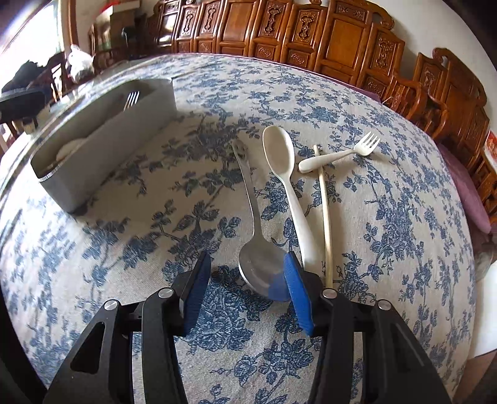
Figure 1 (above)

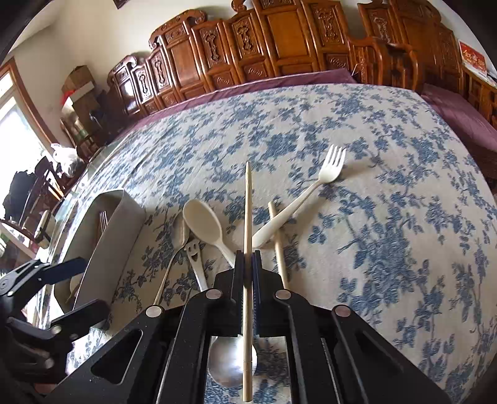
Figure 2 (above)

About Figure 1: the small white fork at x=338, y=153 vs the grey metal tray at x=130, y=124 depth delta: 30 millimeters
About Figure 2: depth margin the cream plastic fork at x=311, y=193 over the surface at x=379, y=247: 58 millimeters
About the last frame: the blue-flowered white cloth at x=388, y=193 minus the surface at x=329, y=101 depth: -159 millimeters
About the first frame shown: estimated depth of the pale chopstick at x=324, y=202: 163 millimeters
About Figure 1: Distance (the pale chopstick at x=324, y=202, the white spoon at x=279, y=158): 62 millimeters
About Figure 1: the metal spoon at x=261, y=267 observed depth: 129 millimeters
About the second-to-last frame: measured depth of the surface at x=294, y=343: 101 millimeters
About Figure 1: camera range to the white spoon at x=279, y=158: 185 millimeters
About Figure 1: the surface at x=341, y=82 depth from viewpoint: 807 millimeters
